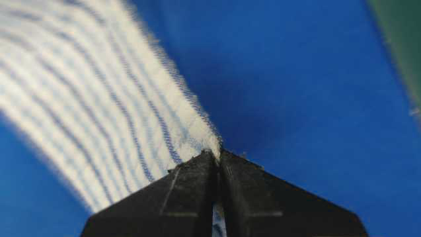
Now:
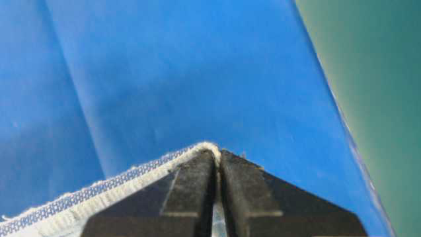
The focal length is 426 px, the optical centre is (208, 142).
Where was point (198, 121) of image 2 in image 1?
[278, 89]
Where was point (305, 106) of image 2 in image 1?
[369, 78]
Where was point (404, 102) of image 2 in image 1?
out of view
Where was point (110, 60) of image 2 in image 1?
[206, 39]
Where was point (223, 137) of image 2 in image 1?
[299, 102]
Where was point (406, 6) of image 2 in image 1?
out of view
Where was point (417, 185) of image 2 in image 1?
out of view
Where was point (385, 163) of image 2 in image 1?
out of view
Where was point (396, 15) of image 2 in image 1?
out of view
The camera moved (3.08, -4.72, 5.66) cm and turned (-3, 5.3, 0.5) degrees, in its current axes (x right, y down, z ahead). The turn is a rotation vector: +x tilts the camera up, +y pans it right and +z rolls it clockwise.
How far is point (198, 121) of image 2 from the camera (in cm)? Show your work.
Match in image 1: (278, 89)
Lens distortion: small
Without the rotation = (278, 89) rotated by (3, -5.3, -0.5) degrees = (238, 66)
Parallax in y = 66 - 121 = -55 px
Pixels from centre = 66 - 142 = -76 px
Depth = (focal length · move down - pixels from centre · move ahead) / parallax = (426 · (-4.72) - (-76) · 5.66) / (-55) = (-2010.72 - (-430.16)) / (-55) = -1580.56 / (-55) = 28.7 cm
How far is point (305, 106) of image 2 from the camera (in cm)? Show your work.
Match in image 1: (369, 78)
Lens distortion: small
Without the rotation = (369, 78) rotated by (3, -5.3, -0.5) degrees = (326, 56)
Parallax in y = 56 - 106 = -50 px
Pixels from centre = 56 - 142 = -86 px
Depth = (focal length · move down - pixels from centre · move ahead) / parallax = (426 · (-4.72) - (-86) · 5.66) / (-50) = (-2010.72 - (-486.76)) / (-50) = -1523.96 / (-50) = 30.5 cm
